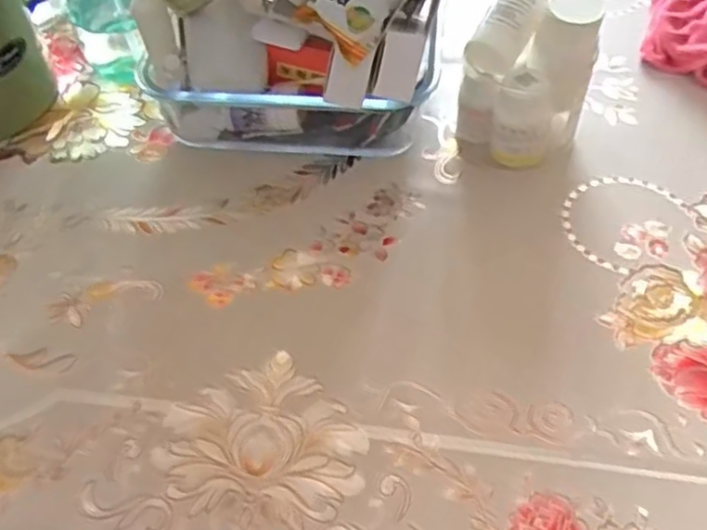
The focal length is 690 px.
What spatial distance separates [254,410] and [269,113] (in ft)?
0.69

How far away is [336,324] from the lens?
1.402 ft

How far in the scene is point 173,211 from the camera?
1.611ft

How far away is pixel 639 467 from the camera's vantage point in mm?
373

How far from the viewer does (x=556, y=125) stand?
473 millimetres

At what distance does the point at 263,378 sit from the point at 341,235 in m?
0.12

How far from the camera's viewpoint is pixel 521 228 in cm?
47.1

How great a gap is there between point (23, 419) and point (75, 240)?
0.444 ft

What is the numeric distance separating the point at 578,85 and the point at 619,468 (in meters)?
0.24

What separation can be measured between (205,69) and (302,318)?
0.19m

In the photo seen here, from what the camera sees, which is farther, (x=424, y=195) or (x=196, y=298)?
(x=424, y=195)

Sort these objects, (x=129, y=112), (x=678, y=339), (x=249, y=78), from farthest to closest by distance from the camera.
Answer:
(x=129, y=112) → (x=249, y=78) → (x=678, y=339)

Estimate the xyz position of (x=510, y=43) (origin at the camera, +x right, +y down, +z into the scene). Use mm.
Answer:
(102, -145, 455)

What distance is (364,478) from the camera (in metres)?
0.37

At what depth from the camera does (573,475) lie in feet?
1.22

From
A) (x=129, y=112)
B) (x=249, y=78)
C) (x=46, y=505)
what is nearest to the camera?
(x=46, y=505)

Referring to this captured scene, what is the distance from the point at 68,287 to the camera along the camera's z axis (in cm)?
44.5

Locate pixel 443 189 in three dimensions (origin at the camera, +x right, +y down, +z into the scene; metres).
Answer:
(0.063, -0.054, 0.495)

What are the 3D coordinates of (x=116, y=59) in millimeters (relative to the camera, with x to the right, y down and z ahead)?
(-200, -173, 566)

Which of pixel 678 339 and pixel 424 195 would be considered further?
pixel 424 195

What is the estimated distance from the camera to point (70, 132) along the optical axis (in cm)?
53.9

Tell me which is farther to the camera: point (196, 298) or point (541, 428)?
point (196, 298)

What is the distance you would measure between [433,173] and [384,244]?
75 millimetres
